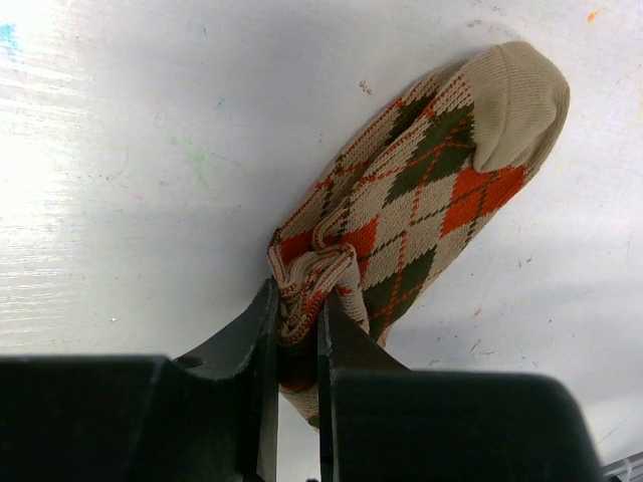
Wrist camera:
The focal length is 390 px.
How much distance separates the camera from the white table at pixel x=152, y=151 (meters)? ~0.123 m
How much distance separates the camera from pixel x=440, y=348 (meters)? ~0.228 m
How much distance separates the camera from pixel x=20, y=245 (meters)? ~0.121 m
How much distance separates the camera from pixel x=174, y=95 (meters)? ~0.118 m
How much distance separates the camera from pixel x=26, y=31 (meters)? ~0.099 m
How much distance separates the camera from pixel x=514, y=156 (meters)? ~0.160 m
